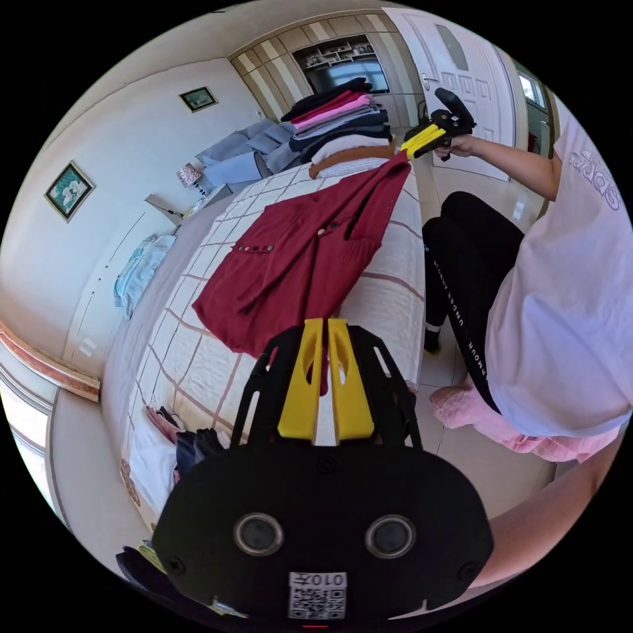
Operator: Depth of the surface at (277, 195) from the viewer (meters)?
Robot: ~0.767m
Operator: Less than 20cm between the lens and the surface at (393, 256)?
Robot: No
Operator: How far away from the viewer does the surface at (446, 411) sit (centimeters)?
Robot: ~46.9cm
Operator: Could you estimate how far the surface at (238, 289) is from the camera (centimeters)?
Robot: ~47.5cm
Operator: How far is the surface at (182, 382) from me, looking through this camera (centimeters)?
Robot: ~47.2cm
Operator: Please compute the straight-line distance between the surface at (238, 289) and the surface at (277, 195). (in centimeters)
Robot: ~60.9cm
